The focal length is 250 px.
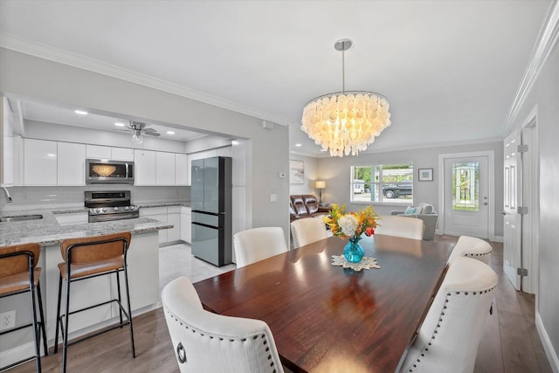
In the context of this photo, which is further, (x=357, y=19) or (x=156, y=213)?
(x=156, y=213)

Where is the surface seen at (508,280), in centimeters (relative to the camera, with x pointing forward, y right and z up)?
(330, 305, -126)

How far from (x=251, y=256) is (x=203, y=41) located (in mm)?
1731

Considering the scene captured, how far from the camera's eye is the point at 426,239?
4645 millimetres

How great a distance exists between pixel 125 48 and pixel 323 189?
707cm

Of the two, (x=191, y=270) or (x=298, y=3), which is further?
(x=191, y=270)

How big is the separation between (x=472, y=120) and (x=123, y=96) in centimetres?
507

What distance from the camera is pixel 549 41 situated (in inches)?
69.0

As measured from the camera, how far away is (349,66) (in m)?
2.31

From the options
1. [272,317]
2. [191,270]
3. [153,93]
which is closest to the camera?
[272,317]

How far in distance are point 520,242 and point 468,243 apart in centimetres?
196

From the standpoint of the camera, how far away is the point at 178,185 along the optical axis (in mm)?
5660

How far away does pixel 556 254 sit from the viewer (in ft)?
5.56

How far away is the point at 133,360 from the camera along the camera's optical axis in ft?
6.07

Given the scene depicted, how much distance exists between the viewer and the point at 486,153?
5.67 meters

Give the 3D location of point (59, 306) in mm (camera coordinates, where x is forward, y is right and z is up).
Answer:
(1806, -1602, -873)

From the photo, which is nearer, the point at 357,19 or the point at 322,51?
the point at 357,19

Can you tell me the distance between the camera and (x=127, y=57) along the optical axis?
216cm

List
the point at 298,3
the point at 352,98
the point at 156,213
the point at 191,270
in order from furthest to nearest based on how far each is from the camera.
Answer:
the point at 156,213, the point at 191,270, the point at 352,98, the point at 298,3

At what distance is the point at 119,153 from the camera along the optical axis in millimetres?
4750

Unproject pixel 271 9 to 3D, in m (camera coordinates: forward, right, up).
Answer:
(1.56, -0.05, 1.12)

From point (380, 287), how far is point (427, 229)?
3842 millimetres

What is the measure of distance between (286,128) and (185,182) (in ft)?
9.39
